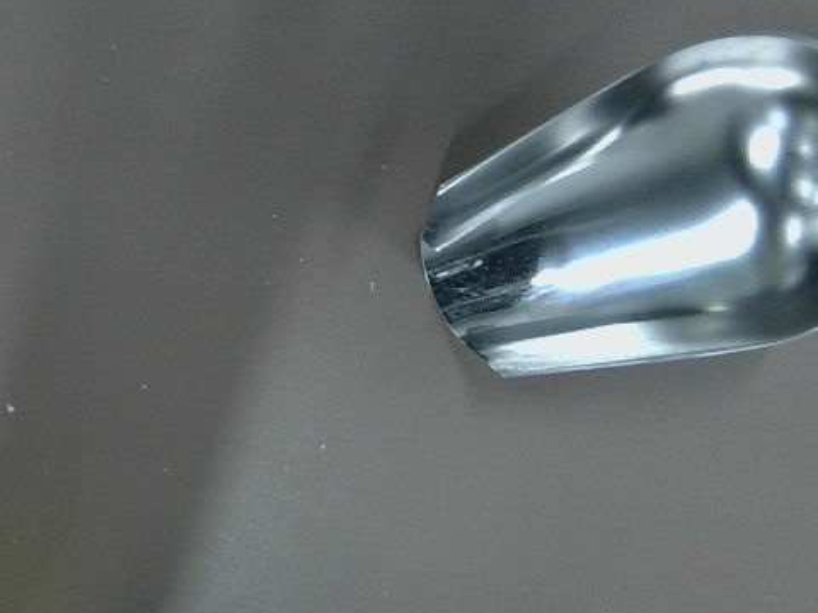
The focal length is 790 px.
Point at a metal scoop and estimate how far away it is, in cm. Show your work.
Position in the image: (685, 217)
Opposite edges: (636, 71), (666, 357)
Apparent span = sqrt((666 - 636)^2 + (357 - 71)^2) = 288 px
True span: about 9.8 cm
Depth = focal length * true span / apparent span = 790 * 9.8 / 288 = 26.9 cm
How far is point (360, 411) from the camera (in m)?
0.292
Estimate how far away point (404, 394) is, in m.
0.291
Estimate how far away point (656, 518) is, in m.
0.292
